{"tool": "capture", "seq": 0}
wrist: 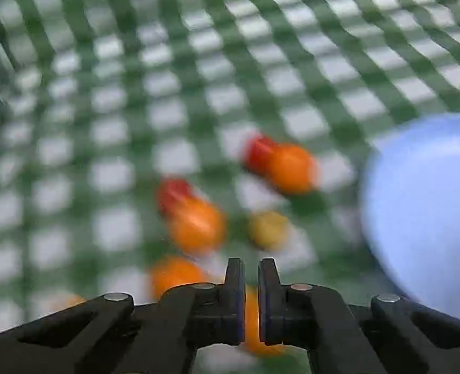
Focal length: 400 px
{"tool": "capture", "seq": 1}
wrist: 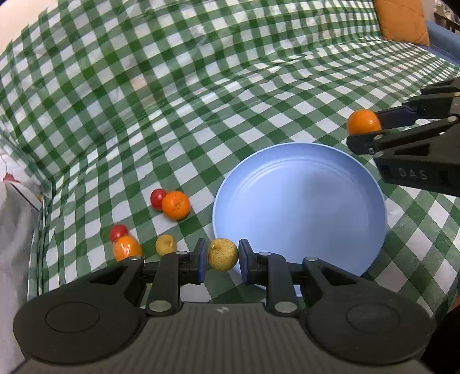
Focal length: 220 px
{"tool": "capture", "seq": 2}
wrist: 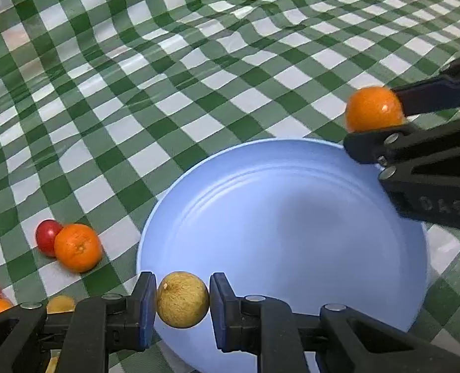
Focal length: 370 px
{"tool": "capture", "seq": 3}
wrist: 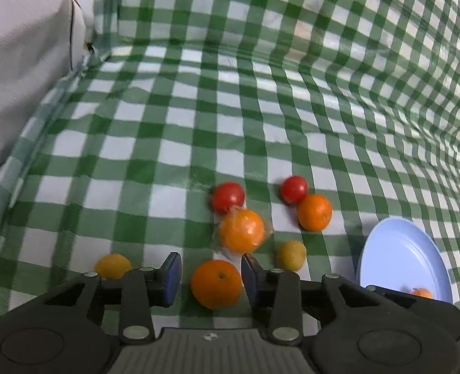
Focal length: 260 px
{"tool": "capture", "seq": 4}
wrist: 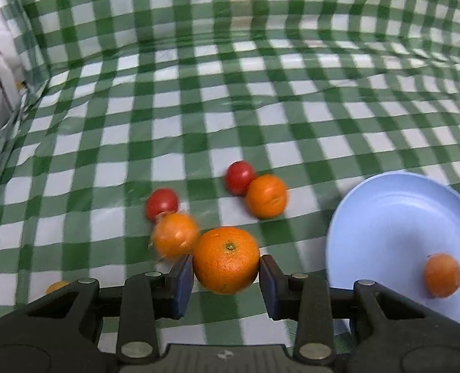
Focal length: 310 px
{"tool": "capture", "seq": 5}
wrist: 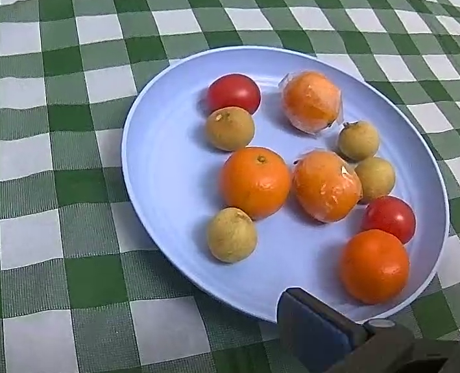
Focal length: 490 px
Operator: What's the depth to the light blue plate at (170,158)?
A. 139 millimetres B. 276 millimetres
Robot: B
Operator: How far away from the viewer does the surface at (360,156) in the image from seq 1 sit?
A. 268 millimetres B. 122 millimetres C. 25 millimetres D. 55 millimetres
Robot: A
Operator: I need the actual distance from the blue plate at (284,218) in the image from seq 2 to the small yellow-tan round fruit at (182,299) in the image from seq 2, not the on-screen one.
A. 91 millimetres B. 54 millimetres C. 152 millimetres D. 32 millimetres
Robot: C
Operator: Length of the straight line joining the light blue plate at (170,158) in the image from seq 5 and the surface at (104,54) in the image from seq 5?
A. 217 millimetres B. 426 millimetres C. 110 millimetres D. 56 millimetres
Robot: C
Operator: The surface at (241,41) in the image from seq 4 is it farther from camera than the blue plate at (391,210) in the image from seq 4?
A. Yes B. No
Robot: A
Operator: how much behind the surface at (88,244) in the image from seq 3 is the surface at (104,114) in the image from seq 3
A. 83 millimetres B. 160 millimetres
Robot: A
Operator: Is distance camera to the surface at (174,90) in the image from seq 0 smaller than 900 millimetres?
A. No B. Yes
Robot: B
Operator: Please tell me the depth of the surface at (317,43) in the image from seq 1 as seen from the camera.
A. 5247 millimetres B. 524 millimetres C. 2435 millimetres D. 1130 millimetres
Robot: B
